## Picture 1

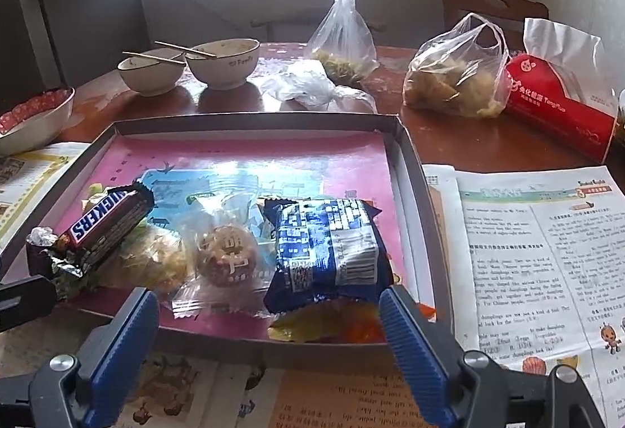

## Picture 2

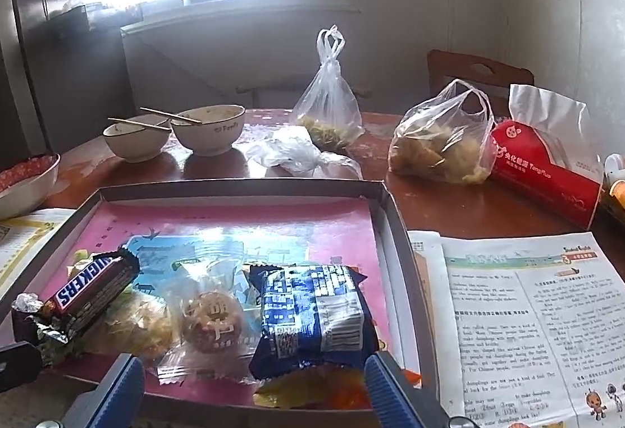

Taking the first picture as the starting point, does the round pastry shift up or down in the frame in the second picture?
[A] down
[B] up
[A] down
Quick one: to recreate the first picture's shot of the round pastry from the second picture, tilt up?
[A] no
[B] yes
[A] no
